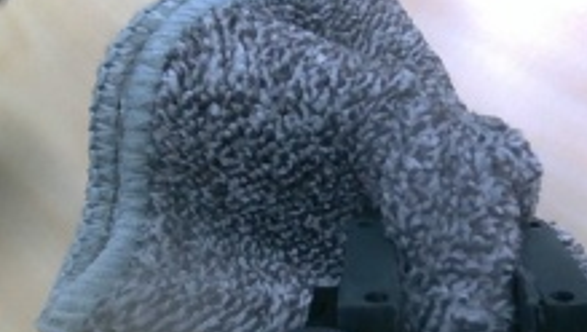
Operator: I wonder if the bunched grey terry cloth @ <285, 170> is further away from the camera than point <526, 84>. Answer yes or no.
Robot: No.
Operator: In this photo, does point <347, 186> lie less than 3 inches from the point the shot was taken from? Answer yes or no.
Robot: No.
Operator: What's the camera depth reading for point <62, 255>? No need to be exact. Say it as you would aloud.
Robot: Eight inches.
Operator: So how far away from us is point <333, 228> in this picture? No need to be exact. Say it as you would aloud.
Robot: Four inches.
